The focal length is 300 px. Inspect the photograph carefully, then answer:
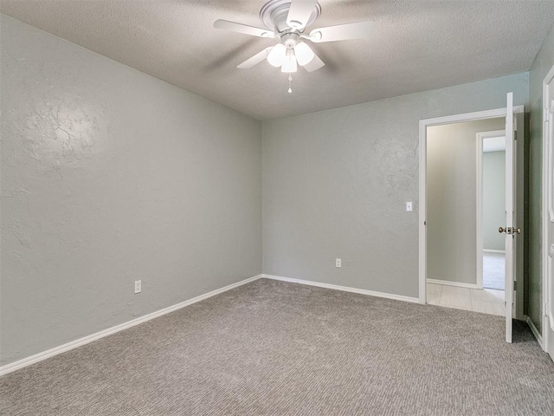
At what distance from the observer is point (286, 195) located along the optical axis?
434 centimetres

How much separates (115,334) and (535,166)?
3882mm

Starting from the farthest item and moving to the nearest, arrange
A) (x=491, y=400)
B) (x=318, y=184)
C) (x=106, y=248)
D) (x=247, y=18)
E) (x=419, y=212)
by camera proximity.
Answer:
(x=318, y=184)
(x=419, y=212)
(x=106, y=248)
(x=247, y=18)
(x=491, y=400)

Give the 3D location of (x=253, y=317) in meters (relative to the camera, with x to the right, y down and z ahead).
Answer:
(-0.23, 1.08, 2.95)

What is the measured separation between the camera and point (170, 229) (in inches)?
123

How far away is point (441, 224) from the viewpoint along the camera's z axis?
414 centimetres

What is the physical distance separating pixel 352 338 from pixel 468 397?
0.90 meters

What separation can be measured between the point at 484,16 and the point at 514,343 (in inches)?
95.9

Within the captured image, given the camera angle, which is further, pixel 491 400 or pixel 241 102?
pixel 241 102

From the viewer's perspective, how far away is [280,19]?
1.87m

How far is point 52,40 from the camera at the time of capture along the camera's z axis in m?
2.21

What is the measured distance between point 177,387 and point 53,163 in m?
1.81

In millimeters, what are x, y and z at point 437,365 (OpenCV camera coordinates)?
(1111, 1087, 2068)

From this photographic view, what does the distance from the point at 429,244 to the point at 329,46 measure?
312 centimetres

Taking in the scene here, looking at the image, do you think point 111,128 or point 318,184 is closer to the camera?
point 111,128

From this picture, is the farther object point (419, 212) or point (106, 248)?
point (419, 212)

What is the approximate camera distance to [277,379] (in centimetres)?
192

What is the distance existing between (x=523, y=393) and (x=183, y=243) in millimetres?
2983

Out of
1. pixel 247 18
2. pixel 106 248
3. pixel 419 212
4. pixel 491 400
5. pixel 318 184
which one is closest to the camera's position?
pixel 491 400

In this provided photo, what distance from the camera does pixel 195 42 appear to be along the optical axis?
2295 millimetres

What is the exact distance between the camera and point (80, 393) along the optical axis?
1768mm

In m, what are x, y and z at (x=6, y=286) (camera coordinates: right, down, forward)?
(-1.80, 0.52, 1.99)

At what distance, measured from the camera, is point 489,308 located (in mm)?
3203
